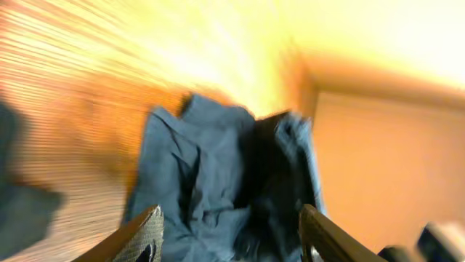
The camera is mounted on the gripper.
fingertips to the black cloth at (228,175) under 560 mm?
Answer:
yes
